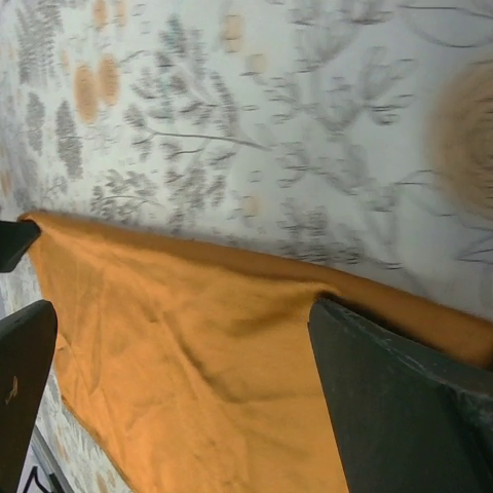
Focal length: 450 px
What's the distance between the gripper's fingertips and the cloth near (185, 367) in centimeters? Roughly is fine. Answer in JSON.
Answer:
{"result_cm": 12}
